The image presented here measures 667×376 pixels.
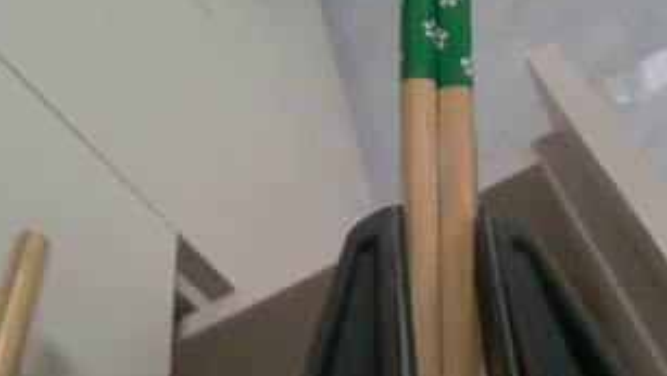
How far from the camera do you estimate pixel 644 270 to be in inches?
11.23

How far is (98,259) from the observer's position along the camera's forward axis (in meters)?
0.377

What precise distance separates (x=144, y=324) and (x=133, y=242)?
0.061 m

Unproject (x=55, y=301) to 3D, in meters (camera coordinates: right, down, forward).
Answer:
(-0.123, 0.051, 0.323)

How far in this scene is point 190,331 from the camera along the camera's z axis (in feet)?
1.322

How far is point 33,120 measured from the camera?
1.293 feet

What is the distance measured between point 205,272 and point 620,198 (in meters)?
0.293

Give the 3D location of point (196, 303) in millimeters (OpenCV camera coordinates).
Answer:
(-85, 73, 450)

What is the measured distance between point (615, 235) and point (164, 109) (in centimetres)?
37.3

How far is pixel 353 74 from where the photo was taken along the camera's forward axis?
1.481m

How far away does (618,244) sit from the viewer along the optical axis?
11.99 inches

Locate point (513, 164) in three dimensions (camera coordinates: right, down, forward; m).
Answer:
(0.096, -0.012, 0.378)

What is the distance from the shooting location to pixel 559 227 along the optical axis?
352 mm

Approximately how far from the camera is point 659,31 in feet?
3.992

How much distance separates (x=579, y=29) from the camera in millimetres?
1305
